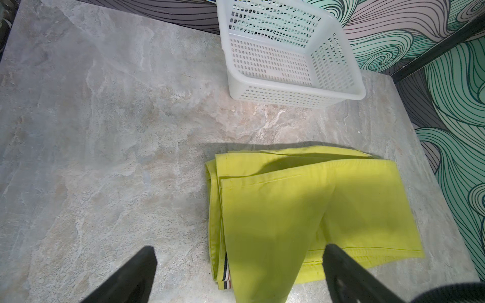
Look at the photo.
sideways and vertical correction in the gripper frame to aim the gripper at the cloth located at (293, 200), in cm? Right: 10.6 centimeters, then down: 13.8 centimeters
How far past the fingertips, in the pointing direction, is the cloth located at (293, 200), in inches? 7.7 inches
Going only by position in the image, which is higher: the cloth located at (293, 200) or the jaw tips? The cloth located at (293, 200)
